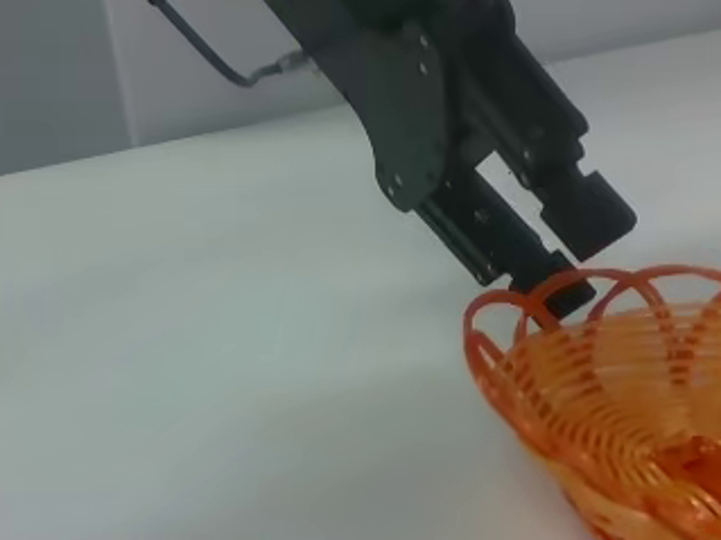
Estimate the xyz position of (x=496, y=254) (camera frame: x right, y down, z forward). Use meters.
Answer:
(0.042, -0.005, 0.425)

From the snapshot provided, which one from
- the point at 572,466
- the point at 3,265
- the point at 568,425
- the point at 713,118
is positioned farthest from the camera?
the point at 713,118

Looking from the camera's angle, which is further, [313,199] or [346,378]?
[313,199]

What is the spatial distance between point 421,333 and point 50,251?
0.733 ft

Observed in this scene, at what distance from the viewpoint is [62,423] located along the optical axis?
45.4 cm

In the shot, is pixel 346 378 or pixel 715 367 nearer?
pixel 715 367

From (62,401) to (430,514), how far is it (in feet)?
0.52

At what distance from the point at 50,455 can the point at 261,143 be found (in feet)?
1.21

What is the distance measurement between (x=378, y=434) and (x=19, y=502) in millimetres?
111

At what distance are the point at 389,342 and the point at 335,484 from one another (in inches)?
3.98

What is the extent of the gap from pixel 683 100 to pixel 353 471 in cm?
40.4

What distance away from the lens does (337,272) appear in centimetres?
55.9

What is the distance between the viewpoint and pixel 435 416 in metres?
0.43

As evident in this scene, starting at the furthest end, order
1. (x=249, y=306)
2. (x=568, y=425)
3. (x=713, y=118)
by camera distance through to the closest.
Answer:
(x=713, y=118), (x=249, y=306), (x=568, y=425)

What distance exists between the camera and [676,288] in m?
0.45

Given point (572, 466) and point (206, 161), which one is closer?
point (572, 466)

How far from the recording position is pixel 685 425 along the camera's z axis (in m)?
0.38

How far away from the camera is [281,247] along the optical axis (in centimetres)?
59.6

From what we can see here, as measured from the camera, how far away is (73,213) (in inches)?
27.06

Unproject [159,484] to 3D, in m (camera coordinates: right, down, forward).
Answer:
(-0.060, 0.064, 0.404)

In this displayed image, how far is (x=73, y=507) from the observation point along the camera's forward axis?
39.7 cm

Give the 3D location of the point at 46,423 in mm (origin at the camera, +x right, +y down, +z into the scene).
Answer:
(-106, 52, 455)

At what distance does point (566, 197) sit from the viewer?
15.17 inches
